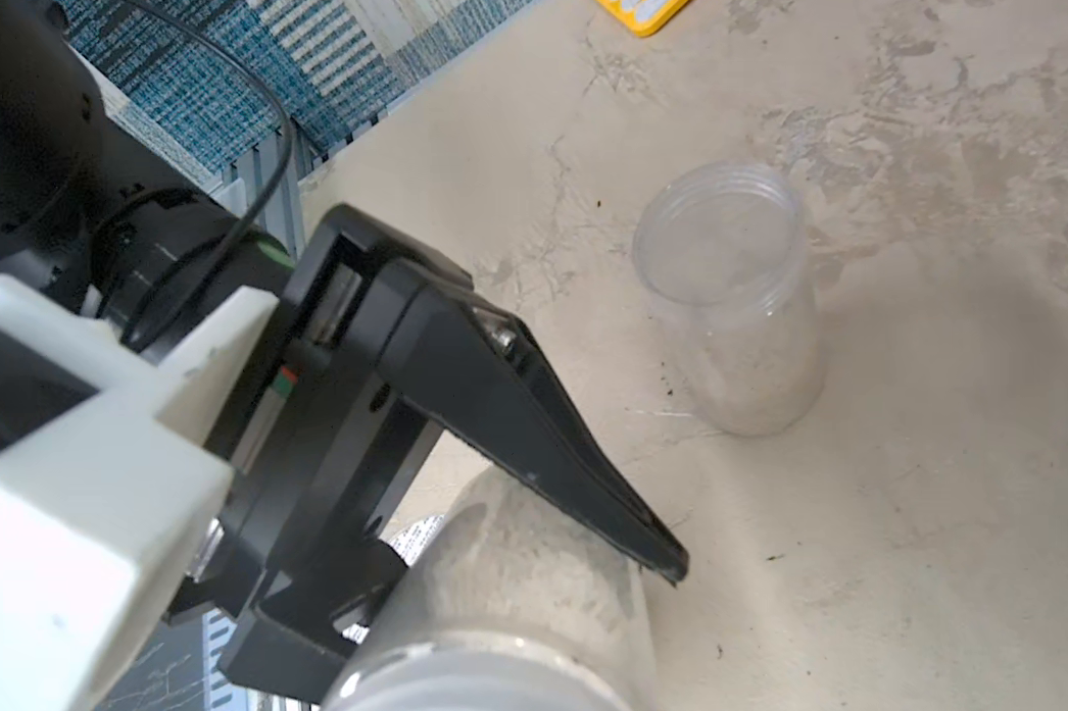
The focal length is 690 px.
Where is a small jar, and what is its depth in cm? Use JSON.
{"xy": [721, 256], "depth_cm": 26.3}
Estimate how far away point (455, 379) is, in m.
0.141
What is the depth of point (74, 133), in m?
0.150
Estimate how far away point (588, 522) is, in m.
0.151
